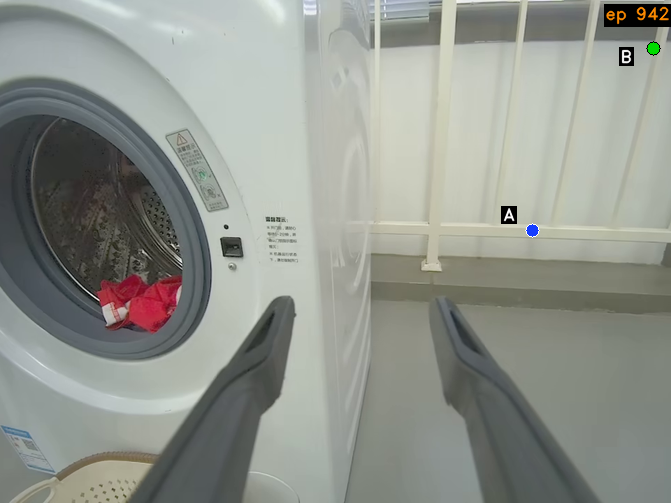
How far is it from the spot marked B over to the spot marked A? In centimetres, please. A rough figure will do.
Approximately 65 cm.
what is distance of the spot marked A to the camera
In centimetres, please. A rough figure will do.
Approximately 118 cm.
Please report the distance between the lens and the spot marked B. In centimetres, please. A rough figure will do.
Approximately 101 cm.
